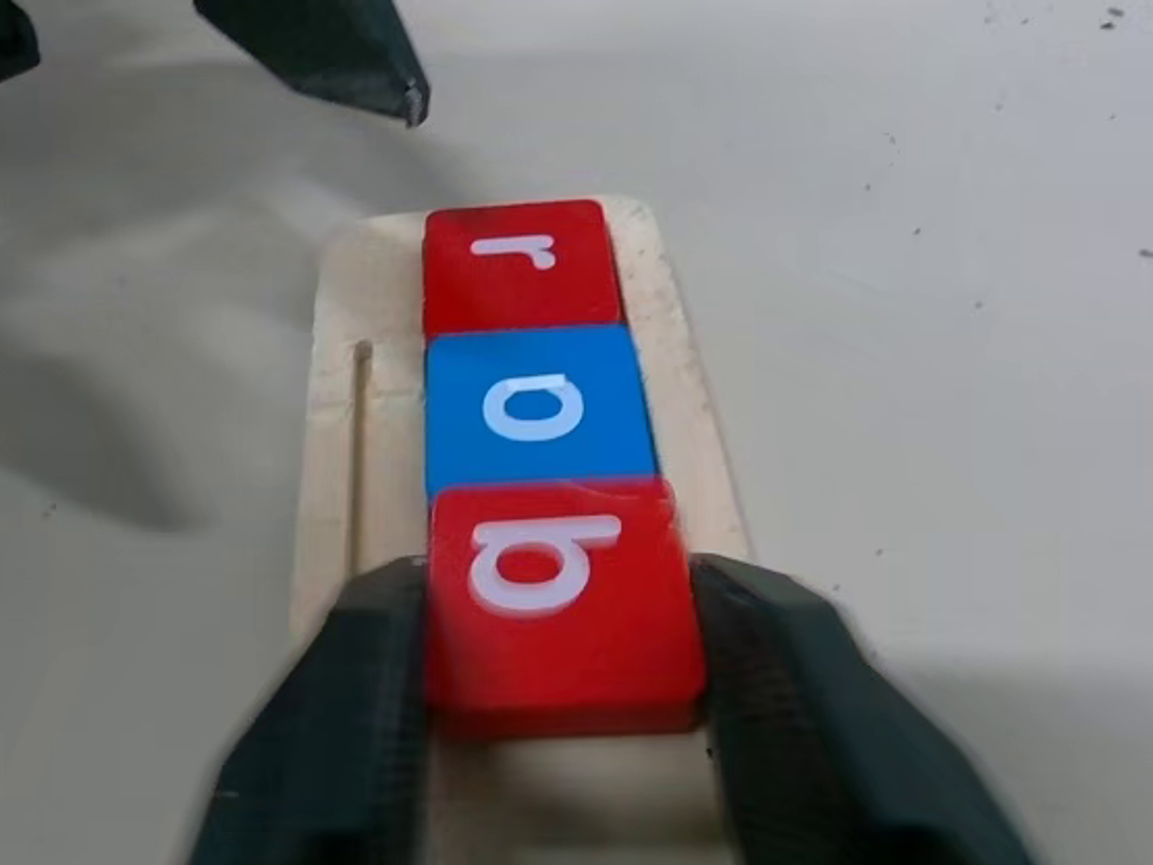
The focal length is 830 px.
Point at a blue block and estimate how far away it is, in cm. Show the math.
Location: (532, 404)
Edges: (427, 419), (642, 395)
Size in the image = √((642 − 427)² + (419 − 395)²) = 216 px
True size ≈ 3.1 cm
Depth = focal length × true size ÷ size in the image = 830 × 3.1 ÷ 216 = 11.9 cm
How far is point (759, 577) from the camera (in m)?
0.089
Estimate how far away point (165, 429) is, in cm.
13.3
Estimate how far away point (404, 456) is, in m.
0.121
